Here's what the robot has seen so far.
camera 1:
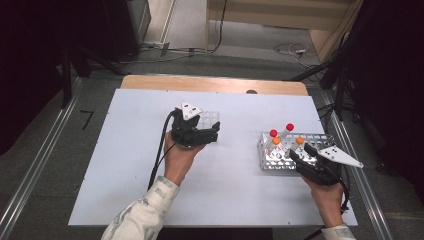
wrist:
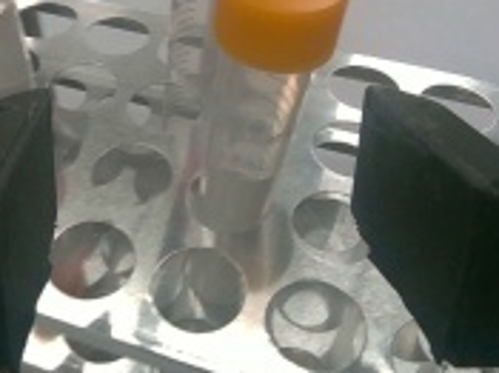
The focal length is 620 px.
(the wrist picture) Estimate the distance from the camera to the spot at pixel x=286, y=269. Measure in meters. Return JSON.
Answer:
{"result_m": 0.129}
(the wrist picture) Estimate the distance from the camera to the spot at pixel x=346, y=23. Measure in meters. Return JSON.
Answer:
{"result_m": 0.306}
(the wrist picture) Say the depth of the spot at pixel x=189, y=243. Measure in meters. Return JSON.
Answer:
{"result_m": 0.131}
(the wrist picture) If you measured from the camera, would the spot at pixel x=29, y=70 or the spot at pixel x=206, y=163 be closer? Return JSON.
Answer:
{"result": "spot at pixel x=206, y=163"}
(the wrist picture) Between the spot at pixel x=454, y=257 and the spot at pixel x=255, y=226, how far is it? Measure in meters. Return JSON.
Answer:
{"result_m": 0.056}
